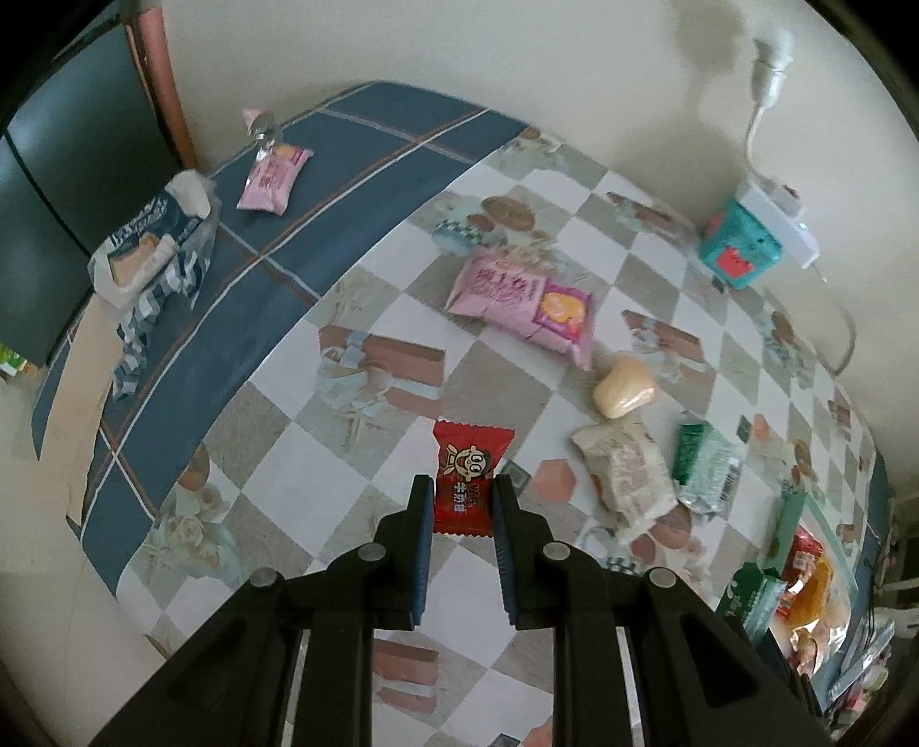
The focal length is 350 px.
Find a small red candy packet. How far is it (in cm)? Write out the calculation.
Pixel: (467, 476)
Endpoints: (460, 536), (474, 425)
Span in pixels = √((474 − 460)² + (536 − 425)²) = 112 px
Physical span ≈ 4.1 cm
Depth = focal length × physical span / span in pixels = 350 × 4.1 / 112 = 12.8 cm
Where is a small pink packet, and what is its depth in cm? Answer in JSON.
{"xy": [273, 175], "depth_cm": 24.5}
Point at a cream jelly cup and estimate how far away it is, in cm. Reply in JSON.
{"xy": [622, 394], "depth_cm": 21.7}
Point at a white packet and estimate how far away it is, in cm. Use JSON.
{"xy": [627, 470], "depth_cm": 20.9}
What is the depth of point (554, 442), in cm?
22.9
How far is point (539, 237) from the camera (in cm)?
28.6
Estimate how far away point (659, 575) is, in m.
0.061
